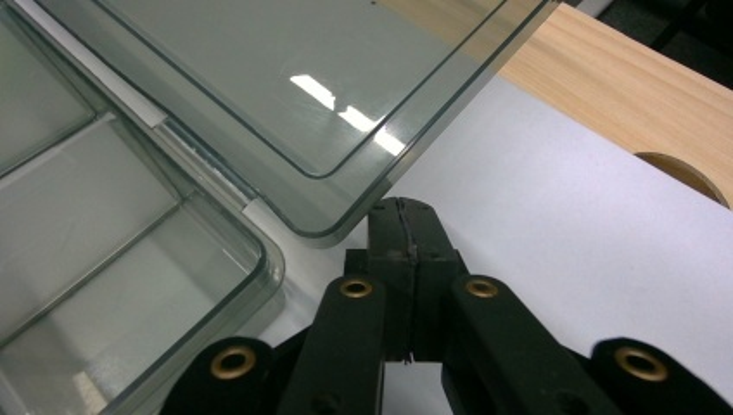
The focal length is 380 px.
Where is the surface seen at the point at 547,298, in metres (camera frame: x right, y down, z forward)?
(0.053, 0.027, 0.110)

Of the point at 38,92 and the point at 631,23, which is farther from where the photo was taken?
the point at 631,23

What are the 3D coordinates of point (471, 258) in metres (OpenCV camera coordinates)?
(0.032, 0.016, 0.115)

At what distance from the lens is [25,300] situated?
0.333 feet

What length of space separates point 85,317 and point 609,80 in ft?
0.76

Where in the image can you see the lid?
[286, 78]

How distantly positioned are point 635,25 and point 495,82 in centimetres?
140.2

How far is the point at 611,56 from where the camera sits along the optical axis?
0.628ft

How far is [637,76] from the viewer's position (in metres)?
0.19

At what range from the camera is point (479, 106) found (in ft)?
0.47

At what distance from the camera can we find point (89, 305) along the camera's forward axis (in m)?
0.10

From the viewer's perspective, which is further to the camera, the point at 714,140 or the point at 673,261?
the point at 714,140

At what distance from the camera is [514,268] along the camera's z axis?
4.48 inches

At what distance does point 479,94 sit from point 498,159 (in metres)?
0.03

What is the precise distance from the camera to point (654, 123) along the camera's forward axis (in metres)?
0.17

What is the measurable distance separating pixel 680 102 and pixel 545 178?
0.365 feet

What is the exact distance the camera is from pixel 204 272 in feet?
0.35

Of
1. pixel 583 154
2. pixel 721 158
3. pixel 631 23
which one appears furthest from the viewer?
pixel 631 23
